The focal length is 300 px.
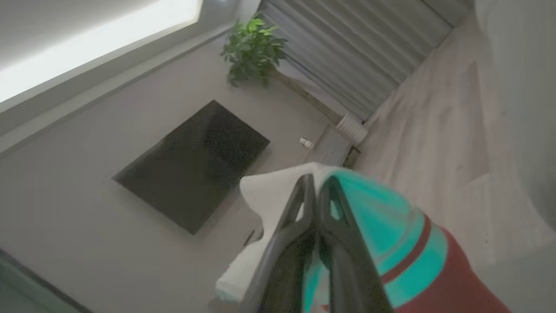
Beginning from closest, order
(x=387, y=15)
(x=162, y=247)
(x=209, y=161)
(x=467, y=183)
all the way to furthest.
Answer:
(x=467, y=183)
(x=162, y=247)
(x=209, y=161)
(x=387, y=15)

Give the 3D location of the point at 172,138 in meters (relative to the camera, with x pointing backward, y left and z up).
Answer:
(-2.826, 0.947, 0.166)

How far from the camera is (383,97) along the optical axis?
3.931m

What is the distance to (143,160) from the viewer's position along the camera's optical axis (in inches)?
103.16

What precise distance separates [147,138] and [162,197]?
2.052ft

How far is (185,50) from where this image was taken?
3562mm

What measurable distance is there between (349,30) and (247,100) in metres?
1.530

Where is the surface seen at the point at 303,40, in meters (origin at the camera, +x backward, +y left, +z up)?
(-3.939, -0.344, 1.540)

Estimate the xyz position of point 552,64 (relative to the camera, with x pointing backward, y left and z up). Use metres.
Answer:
(-0.521, -0.548, 0.186)

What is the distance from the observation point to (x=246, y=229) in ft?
8.586

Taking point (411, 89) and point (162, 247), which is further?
point (411, 89)

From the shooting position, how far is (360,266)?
62 millimetres

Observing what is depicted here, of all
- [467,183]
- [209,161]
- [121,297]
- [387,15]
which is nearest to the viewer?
[467,183]

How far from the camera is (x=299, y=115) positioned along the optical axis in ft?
12.071

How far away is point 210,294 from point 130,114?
1753 mm

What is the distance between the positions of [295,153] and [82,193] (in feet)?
6.275

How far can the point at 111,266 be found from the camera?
2146 mm

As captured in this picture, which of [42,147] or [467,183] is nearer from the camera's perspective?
[467,183]

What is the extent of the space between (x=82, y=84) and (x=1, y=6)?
2.604 ft

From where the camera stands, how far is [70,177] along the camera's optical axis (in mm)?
2393

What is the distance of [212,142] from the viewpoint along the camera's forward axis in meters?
2.945

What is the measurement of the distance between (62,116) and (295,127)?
2.166 m

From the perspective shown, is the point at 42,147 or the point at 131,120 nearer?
the point at 42,147
